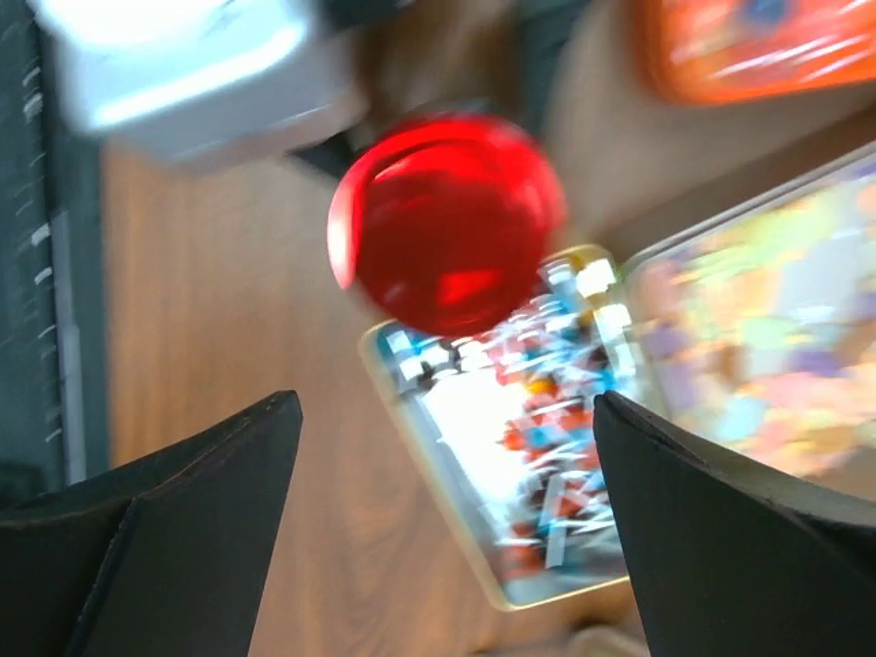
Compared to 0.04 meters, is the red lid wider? yep
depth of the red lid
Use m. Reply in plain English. The distance from the camera to the red lid comes out to 0.15 meters.
